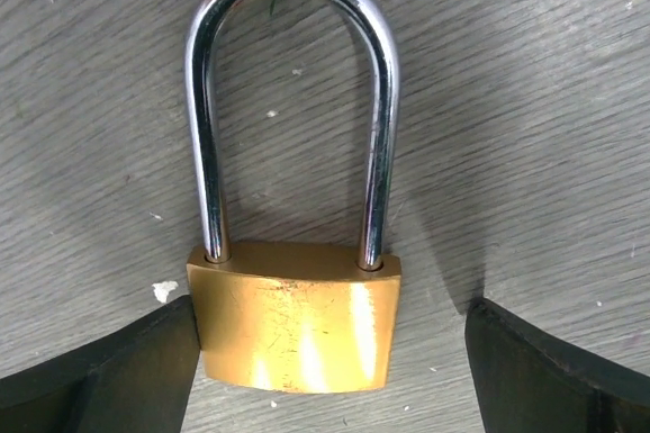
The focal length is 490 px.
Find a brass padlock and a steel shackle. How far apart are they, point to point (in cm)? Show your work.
Brass padlock: pixel (295, 300), depth: about 12.8 cm
Steel shackle: pixel (368, 16), depth: about 9.7 cm
Difference in the image plane: about 6.3 cm
Depth difference = 12.8 - 9.7 = 3.1 cm
Total distance = sqrt(difference in the image plane^2 + depth difference^2) = sqrt(6.3^2 + 3.1^2) = 7.0 cm
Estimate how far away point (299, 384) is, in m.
0.14
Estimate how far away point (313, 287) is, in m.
0.13
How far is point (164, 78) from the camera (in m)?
0.11
